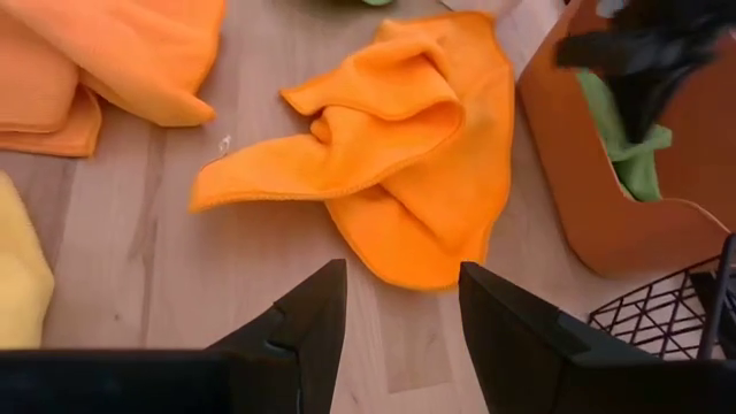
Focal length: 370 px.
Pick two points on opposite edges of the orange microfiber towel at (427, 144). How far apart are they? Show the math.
True size ≈ 19.9 cm
Edge pixels: (282, 91), (510, 175)
Apparent size = √((510 - 282)² + (175 - 91)²) = 243 px
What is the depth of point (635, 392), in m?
0.045
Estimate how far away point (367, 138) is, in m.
0.256
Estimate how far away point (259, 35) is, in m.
0.313
